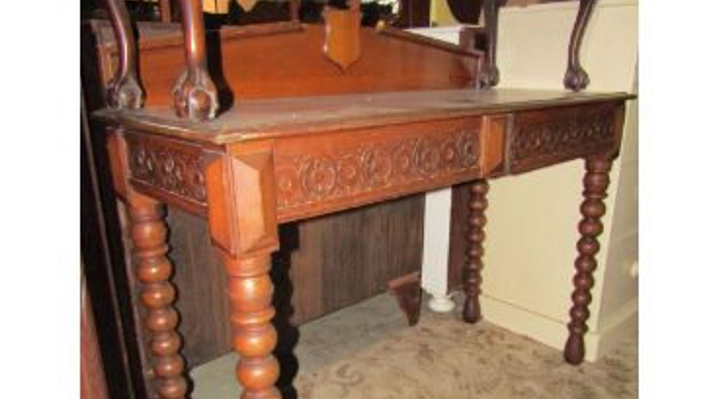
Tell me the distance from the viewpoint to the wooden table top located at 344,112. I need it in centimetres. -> Approximately 114.9 centimetres.
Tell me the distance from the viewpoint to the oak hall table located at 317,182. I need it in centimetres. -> Approximately 107.3 centimetres.
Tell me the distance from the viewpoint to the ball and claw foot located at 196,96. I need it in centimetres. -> Approximately 104.0 centimetres.
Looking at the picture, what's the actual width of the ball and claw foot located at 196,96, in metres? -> Approximately 0.084 metres.
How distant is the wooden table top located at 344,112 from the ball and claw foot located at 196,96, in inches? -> Approximately 10.5 inches.
